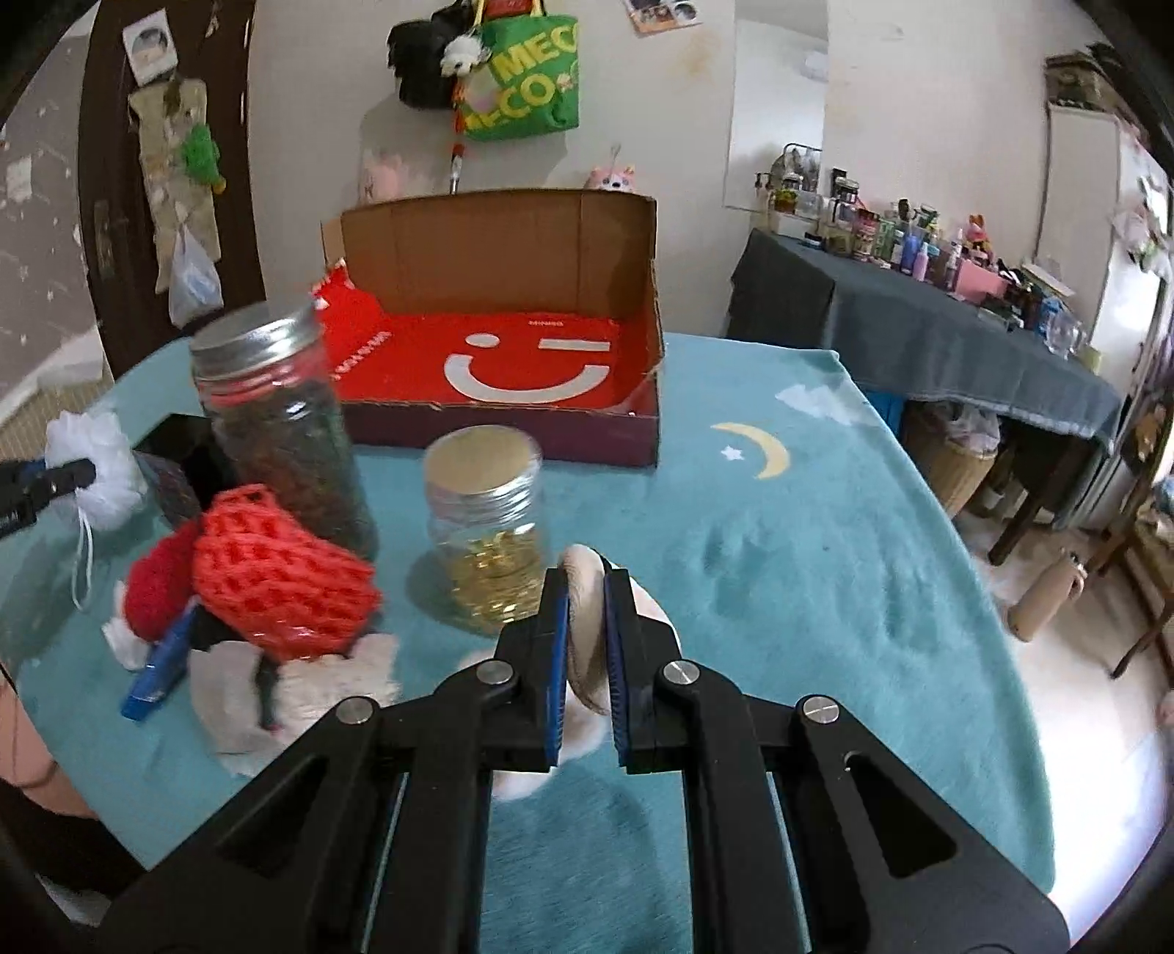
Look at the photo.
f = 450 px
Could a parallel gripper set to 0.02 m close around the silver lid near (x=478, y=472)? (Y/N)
N.
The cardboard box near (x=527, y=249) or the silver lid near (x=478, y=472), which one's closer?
The silver lid.
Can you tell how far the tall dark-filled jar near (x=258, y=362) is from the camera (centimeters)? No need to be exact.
12 cm.
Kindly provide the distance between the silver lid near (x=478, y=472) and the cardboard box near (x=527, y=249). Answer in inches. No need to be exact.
15 in.
